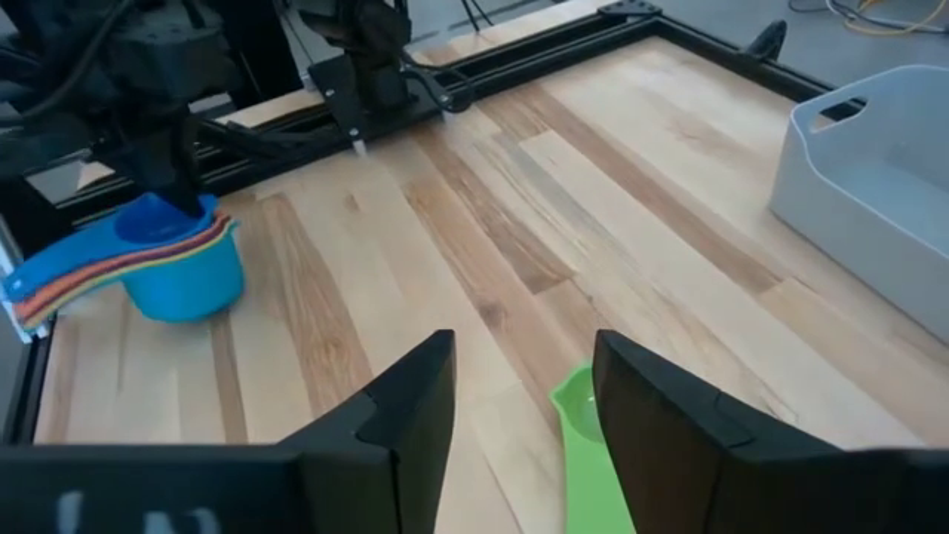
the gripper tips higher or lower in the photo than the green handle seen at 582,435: higher
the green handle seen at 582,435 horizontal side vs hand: right
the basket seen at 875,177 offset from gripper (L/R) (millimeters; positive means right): 322
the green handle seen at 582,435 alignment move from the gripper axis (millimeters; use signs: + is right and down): 44, 125
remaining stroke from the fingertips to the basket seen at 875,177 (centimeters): 31.1
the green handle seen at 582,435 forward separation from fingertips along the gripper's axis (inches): 4.9
